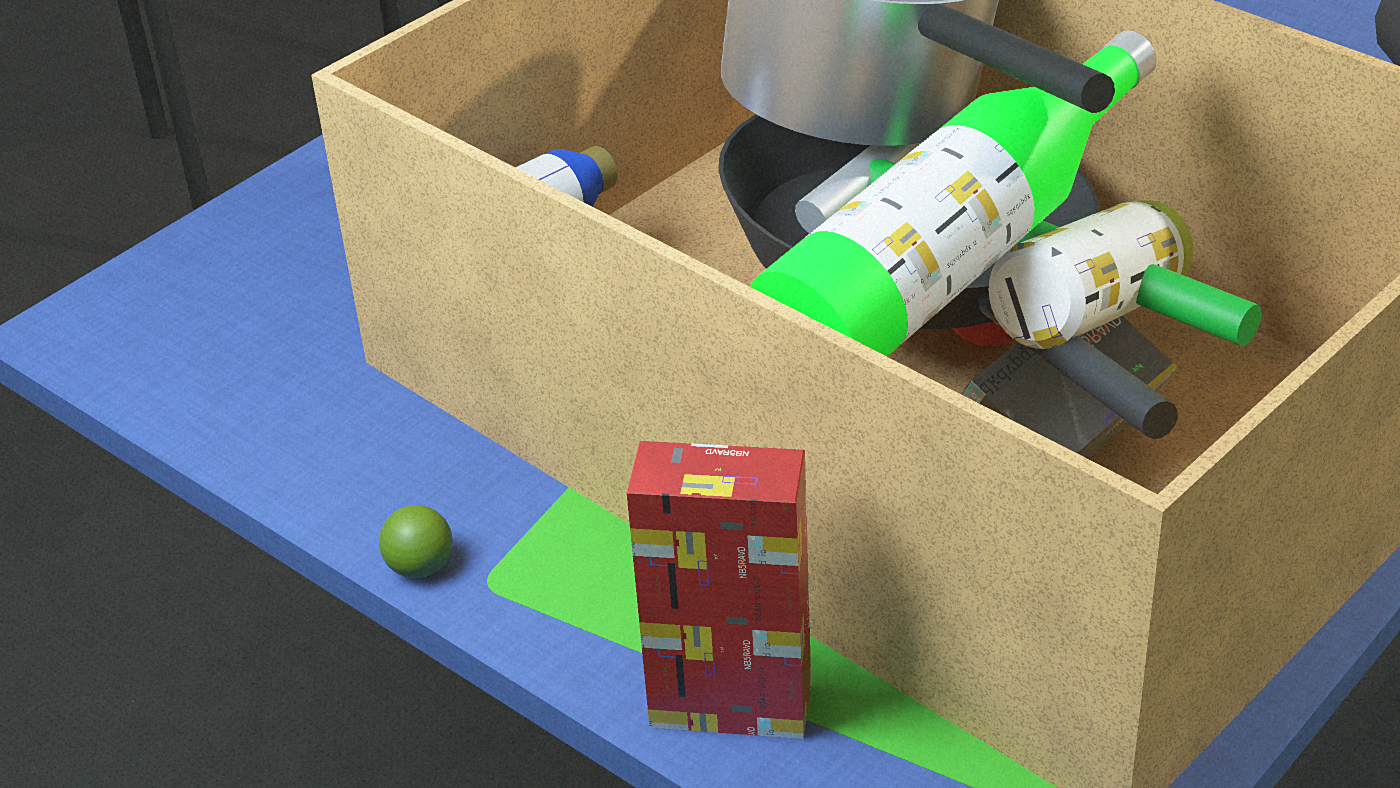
Question: Where along the depth axis is the ball, counting from the camera? In inches, please. Reply in plain English.
Answer: I'd estimate 48.9 inches.

Question: For my lab report, what is the width of the box at (722, 586)? In inches, please. Reply in plain English.
Answer: Somewhere near 3.5 inches.

Question: How much jaw opening does the ball require? In inches, please. Reply in plain English.
Answer: 1.6 inches

Question: With the gripper opened to 5.6 inches, will the jar fit between the fingers? Yes or no?
Answer: yes

Question: How far would I have to move to get from the box at (722, 586) to the bottle at (946, 209) in a straight line? In inches, please. Reply in plain English.
Answer: Best guess: 9.2 inches.

